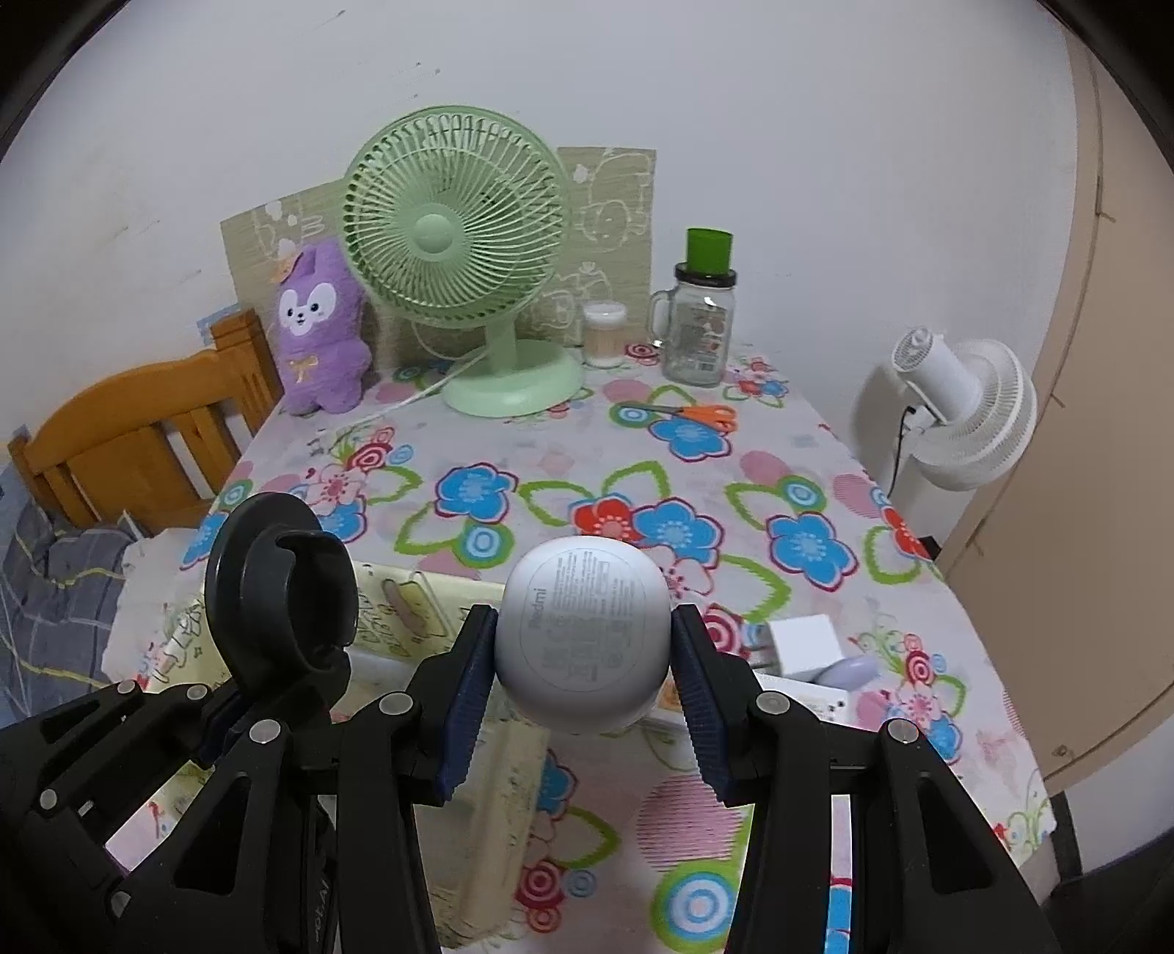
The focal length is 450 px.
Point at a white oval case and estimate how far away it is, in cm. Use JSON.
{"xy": [583, 635], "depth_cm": 10.4}
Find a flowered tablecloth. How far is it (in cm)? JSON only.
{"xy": [660, 470], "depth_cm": 40.4}
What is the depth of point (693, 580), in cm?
31.2
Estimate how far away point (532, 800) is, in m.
0.174
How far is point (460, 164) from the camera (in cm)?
26.7
